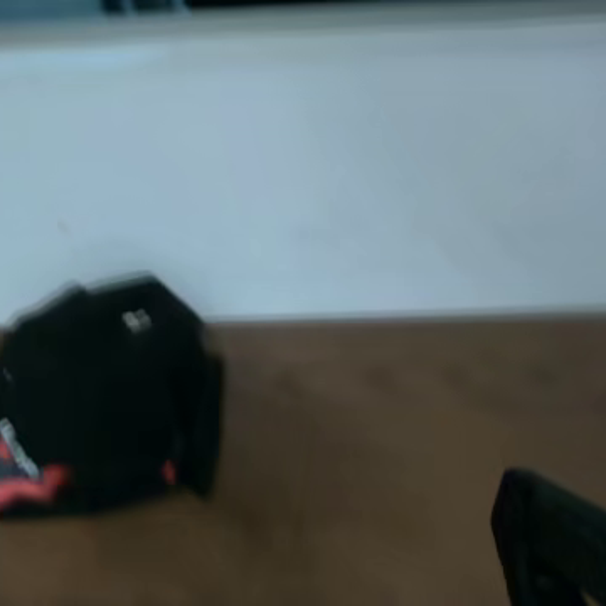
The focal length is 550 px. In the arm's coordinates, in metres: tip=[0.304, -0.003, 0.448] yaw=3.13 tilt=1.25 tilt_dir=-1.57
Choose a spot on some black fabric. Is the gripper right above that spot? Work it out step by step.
Black fabric: pixel (101, 381)
Where the gripper would land: below the image
Offset right in the image ~ -0.123 m
Offset up in the image ~ 0.277 m
Image right, in the arm's axes = (cos(yaw), sin(yaw)) = (cos(3.13), sin(3.13)) = (-1.000, 0.012)
Image up, in the arm's axes = (-sin(yaw), cos(yaw)) = (-0.012, -1.000)
Move = offset right * image right + offset up * image up = -0.123 * (-1.000, 0.012) + 0.277 * (-0.012, -1.000) = (0.120, -0.278) m
New position = tip + move = (0.304, -0.003) + (0.120, -0.278) = (0.424, -0.281) m
Length of the move = sqrt(0.120**2 + (-0.278)**2) = 0.303 m
Lined up (within 0.02 m)? 0.303 >= 0.02, so no
